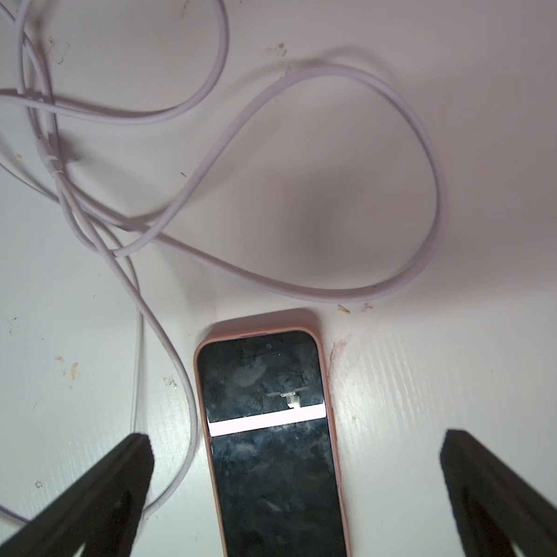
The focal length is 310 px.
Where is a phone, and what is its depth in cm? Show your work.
Pixel: (262, 389)
Endpoints: (209, 457), (334, 438)
Size in the image = sqrt((334 - 209)^2 + (457 - 438)^2) = 126 px
Actual size: about 7.4 cm
Depth = focal length * actual size / size in the image = 310 * 7.4 / 126 = 18.2 cm
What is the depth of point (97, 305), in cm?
19.0
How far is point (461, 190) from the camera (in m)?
0.176
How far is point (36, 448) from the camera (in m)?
0.196
